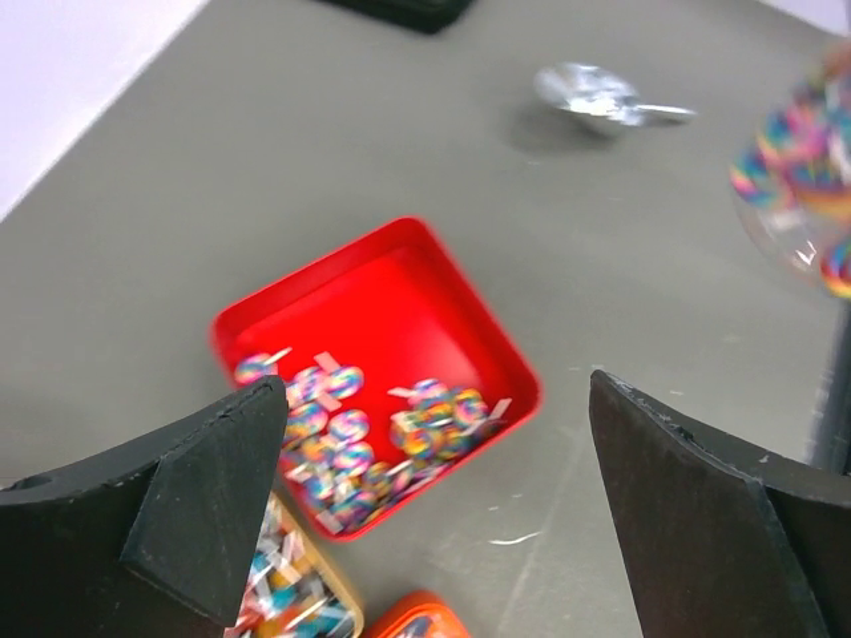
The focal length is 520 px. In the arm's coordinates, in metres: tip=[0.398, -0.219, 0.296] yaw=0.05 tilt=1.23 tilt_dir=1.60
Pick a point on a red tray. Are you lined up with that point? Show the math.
Red tray: at (386, 305)
Going straight down, the gripper lands at: (418, 463)
Gap right in the image ≈ -0.030 m
Gap up in the image ≈ 0.131 m
Image right, in the arm's axes = (cos(yaw), sin(yaw)) = (cos(0.05), sin(0.05)) = (0.999, 0.050)
Image up, in the arm's axes = (-sin(yaw), cos(yaw)) = (-0.050, 0.999)
Move = gap right · image right + gap up · image up = -0.030 · (0.999, 0.050) + 0.131 · (-0.050, 0.999) = (-0.037, 0.129) m
Target = tip + move = (0.398, -0.219) + (-0.037, 0.129) = (0.361, -0.090) m
Length of the move = √((-0.037)² + 0.129²) = 0.134 m
Lined up (within 0.02 m)? 0.134 ≥ 0.02, so no
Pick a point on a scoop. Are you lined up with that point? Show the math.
Scoop: at (592, 93)
Going straight down, the gripper lands at: (418, 463)
Gap right in the image ≈ 0.157 m
Gap up in the image ≈ 0.336 m
Image right, in the arm's axes = (cos(yaw), sin(yaw)) = (cos(0.05), sin(0.05)) = (0.999, 0.050)
Image up, in the arm's axes = (-sin(yaw), cos(yaw)) = (-0.050, 0.999)
Move = gap right · image right + gap up · image up = 0.157 · (0.999, 0.050) + 0.336 · (-0.050, 0.999) = (0.140, 0.344) m
Target = tip + move = (0.398, -0.219) + (0.140, 0.344) = (0.538, 0.125) m
Length of the move = √(0.140² + 0.344²) = 0.371 m
Lined up (within 0.02 m)? 0.371 ≥ 0.02, so no
